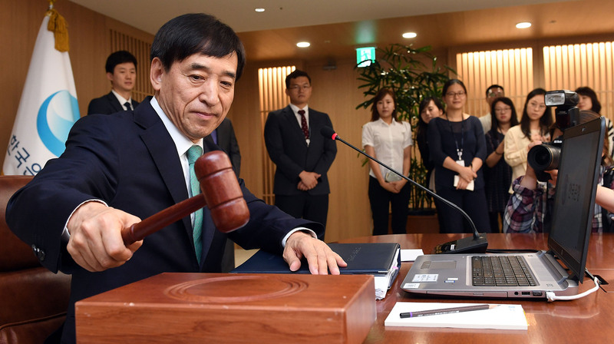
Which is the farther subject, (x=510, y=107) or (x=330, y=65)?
(x=330, y=65)

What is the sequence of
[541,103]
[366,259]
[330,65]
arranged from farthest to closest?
[330,65] → [541,103] → [366,259]

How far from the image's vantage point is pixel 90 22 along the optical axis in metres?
5.02

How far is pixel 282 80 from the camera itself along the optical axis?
25.2 ft

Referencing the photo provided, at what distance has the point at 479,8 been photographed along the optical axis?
5.34 meters

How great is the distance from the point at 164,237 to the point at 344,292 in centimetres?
65

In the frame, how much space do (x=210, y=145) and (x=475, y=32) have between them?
5.67m

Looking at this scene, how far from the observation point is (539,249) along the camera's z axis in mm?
1676

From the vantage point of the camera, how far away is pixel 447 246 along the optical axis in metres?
1.65

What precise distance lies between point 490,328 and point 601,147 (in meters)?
0.43

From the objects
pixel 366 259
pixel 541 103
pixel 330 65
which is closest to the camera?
pixel 366 259

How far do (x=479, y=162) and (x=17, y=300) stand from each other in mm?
3443

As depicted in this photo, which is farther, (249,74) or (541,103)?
(249,74)

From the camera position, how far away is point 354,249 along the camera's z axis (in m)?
1.40

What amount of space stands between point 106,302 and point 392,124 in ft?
14.3

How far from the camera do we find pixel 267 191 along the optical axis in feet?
25.8

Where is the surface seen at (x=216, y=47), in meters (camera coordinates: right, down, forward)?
(-0.21, -0.29, 1.24)

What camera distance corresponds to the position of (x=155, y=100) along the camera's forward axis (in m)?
1.34

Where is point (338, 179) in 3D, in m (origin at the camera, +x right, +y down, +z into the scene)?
(0.46, 0.11, 7.72)

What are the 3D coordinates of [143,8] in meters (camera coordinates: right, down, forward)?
(-1.51, -1.51, 4.93)

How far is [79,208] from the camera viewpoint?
0.82m

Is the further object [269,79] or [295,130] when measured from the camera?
[269,79]

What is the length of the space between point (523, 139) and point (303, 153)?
1766 millimetres
